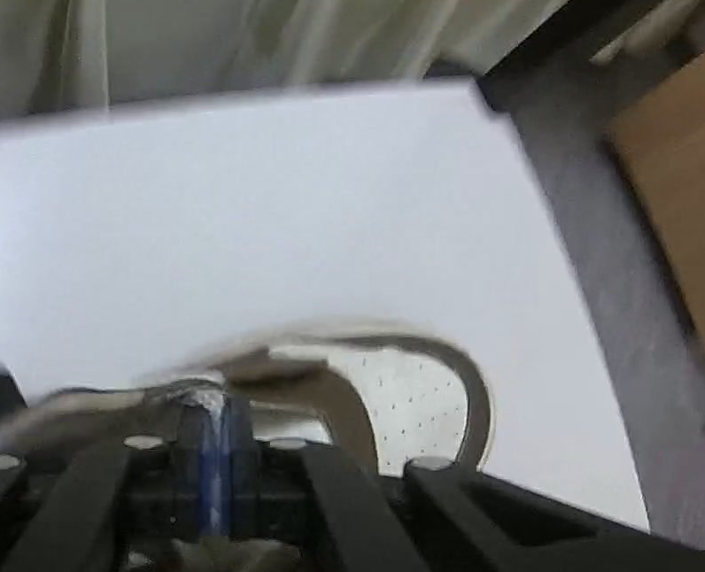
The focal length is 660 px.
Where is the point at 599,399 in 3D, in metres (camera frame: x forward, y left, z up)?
(0.344, -0.138, -0.062)

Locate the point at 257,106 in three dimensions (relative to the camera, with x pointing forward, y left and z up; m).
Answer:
(0.297, 0.043, 0.083)

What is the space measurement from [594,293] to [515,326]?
25.81 inches

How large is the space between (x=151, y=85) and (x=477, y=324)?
1.037 feet

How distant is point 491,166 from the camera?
0.353 m

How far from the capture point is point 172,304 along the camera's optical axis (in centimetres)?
25.5

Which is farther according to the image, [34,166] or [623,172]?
[623,172]

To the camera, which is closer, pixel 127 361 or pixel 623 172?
pixel 127 361

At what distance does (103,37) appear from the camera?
341 millimetres

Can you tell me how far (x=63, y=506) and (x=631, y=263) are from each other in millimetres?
1026

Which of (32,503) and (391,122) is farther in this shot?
(391,122)

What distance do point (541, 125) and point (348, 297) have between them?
78.0 cm

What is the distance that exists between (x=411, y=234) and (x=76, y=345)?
6.39 inches

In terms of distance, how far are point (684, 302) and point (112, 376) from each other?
101.8cm

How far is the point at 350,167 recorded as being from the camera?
1.019 feet

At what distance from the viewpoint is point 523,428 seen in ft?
1.038

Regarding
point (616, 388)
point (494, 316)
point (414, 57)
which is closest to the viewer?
point (494, 316)

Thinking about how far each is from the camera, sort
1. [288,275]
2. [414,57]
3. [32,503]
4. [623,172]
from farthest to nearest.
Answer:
1. [623,172]
2. [414,57]
3. [288,275]
4. [32,503]

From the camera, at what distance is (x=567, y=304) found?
35.1cm

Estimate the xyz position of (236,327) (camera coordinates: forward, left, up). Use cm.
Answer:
(26.5, 4.7, -1.7)

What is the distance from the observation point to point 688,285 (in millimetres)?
955

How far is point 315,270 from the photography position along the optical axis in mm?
287

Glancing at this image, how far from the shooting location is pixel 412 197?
323mm
